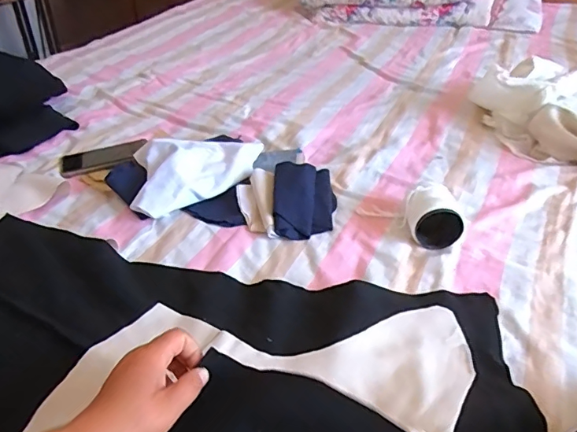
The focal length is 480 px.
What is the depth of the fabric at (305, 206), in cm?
71.6
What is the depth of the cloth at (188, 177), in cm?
76.8
